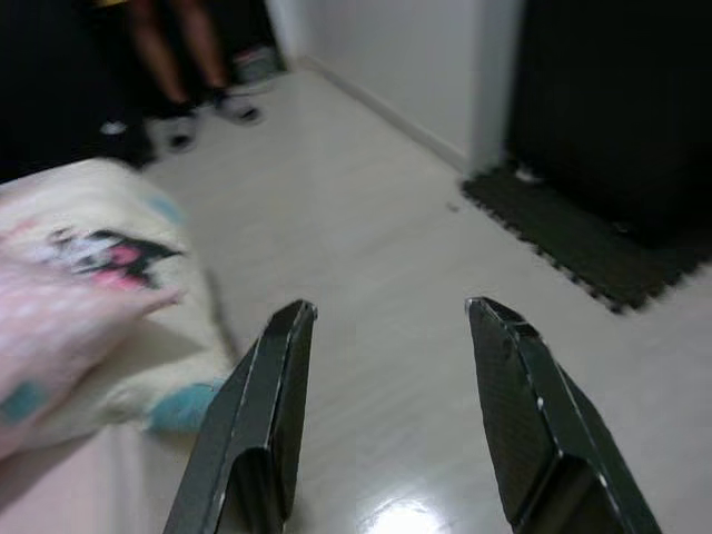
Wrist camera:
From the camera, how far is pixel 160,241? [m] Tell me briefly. Measured from the camera, pixel 160,241 is 0.757 m away.
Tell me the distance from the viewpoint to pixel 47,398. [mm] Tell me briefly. The estimated depth of pixel 47,398 from the camera is 417 mm.
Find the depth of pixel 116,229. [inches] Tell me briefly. The camera is separated from pixel 116,229 by 28.6 in.
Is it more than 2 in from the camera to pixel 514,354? Yes.
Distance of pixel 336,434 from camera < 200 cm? Yes.
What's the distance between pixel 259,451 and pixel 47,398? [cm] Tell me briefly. From pixel 259,451 to pixel 47,398 it is 45.6 cm.
